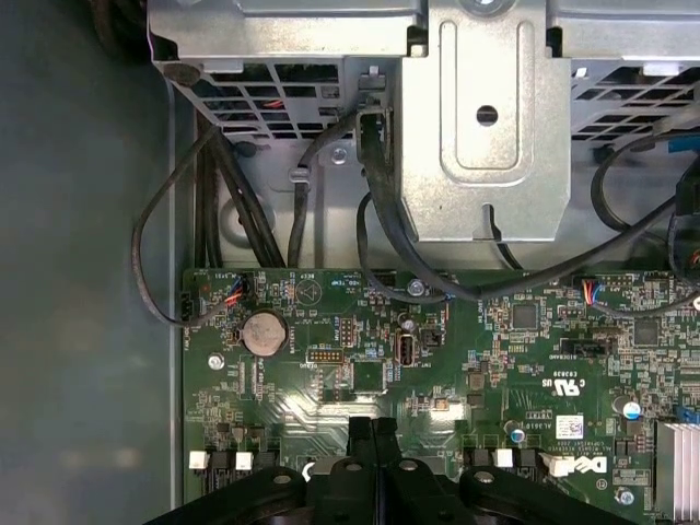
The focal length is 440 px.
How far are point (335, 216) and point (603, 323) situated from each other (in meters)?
0.138

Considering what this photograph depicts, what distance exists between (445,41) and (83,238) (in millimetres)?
124

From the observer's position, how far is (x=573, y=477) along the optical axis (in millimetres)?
205

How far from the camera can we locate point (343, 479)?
4.24 inches

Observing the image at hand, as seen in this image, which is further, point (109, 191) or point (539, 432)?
point (539, 432)

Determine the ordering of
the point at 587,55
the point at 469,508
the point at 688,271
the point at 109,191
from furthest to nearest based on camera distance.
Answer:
the point at 688,271 > the point at 109,191 > the point at 587,55 > the point at 469,508

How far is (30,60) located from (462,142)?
0.116 metres

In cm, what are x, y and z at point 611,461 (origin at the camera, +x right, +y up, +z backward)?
(12.6, -9.2, -20.5)

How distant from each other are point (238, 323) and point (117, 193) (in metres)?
0.079

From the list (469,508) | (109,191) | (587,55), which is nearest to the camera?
(469,508)

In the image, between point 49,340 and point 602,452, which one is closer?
point 49,340

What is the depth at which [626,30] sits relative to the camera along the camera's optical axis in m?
0.124

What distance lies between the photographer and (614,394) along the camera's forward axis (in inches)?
8.05

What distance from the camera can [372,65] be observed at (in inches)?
5.12

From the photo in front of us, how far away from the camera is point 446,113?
0.122 meters

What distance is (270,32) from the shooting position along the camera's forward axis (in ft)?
0.408

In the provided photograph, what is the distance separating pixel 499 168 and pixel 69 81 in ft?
0.419

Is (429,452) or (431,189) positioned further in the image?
(429,452)

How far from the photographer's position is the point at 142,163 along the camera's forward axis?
0.564 ft

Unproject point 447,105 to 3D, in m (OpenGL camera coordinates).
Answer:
(0.028, 0.046, -0.122)

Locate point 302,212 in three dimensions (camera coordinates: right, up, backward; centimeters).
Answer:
(-2.3, 2.7, -21.8)

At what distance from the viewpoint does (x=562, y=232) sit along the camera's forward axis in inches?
8.53
